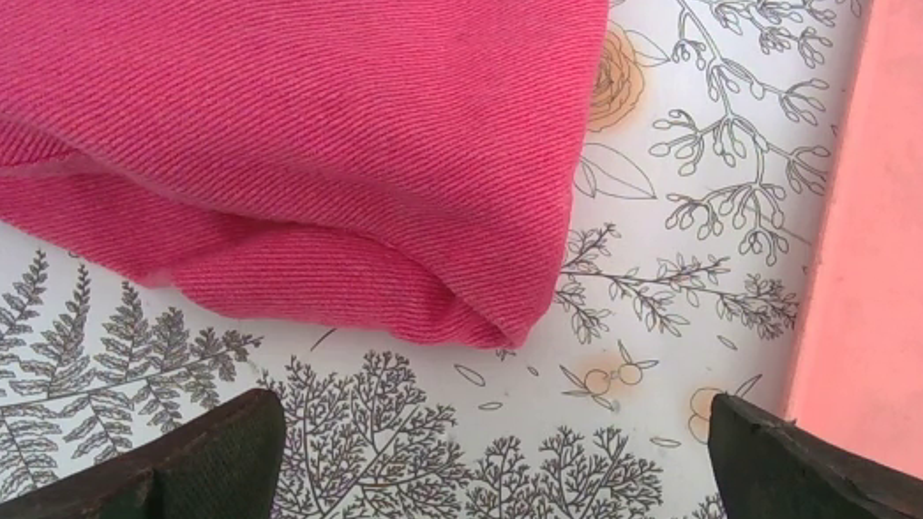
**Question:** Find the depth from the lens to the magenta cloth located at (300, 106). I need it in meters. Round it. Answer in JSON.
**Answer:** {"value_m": 0.15}

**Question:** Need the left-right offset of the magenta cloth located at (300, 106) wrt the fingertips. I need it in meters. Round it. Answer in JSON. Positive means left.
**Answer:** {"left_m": 0.04}

